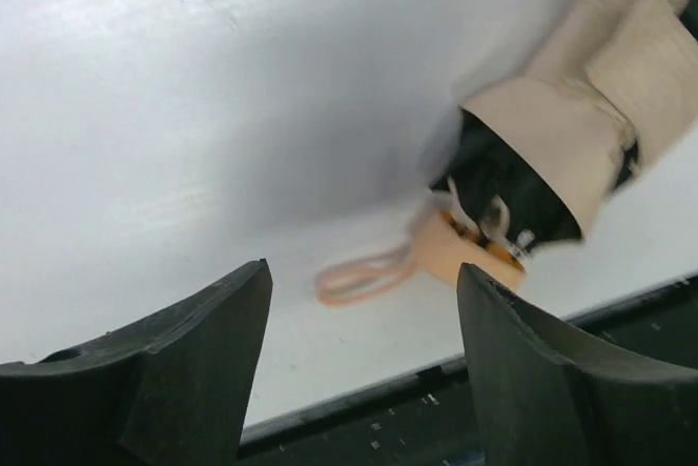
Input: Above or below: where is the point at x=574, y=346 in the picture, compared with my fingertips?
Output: below
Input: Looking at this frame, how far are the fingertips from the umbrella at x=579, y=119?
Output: 90mm
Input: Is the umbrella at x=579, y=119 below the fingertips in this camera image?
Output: no
